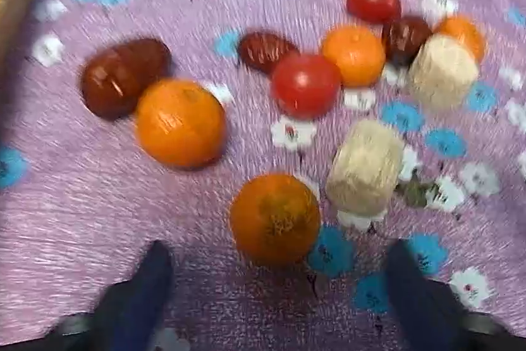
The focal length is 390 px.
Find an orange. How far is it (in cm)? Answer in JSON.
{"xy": [178, 119], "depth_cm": 13.9}
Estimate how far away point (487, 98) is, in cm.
20.5
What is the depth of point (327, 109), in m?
0.17
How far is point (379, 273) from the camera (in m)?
0.14
